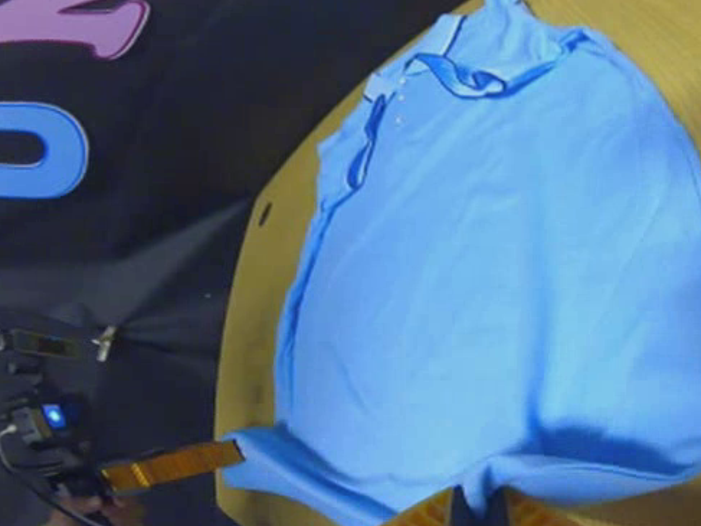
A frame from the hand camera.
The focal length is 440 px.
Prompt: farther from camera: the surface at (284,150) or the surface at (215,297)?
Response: surface at (215,297)

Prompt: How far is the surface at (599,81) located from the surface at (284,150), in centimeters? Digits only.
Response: 62.1

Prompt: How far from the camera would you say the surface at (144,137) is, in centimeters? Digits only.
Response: 60.8

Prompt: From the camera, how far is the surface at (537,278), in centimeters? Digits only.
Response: 19.8

